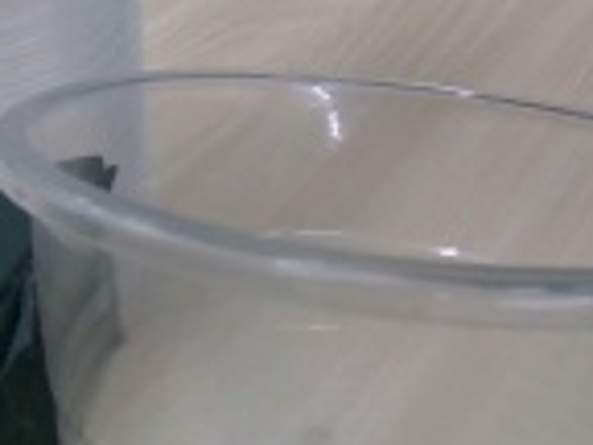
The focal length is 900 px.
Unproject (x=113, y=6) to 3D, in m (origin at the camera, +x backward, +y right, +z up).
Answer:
(-0.167, -0.035, 0.041)

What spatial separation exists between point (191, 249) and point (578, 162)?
7.2 centimetres

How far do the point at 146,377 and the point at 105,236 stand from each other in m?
0.011

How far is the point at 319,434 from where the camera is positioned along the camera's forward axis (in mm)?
62

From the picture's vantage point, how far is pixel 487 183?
12.9cm

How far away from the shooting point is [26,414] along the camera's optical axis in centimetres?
7.6

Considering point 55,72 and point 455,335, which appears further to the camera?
point 55,72

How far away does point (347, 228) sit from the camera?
139mm

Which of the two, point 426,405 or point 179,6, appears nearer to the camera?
point 426,405

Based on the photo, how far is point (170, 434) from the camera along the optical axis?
0.067 metres

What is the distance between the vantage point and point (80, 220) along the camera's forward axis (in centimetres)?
6.5

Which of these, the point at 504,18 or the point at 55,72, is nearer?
the point at 55,72

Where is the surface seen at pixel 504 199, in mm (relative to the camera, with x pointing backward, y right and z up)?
(-128, 30, 3)

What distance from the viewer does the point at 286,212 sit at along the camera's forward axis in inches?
5.30

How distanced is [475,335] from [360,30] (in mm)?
262

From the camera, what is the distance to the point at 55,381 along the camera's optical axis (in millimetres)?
77

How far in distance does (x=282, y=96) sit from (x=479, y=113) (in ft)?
0.092
